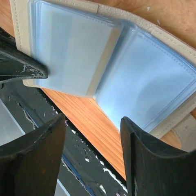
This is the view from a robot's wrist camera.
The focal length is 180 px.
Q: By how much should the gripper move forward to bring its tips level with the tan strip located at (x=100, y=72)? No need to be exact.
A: 4 centimetres
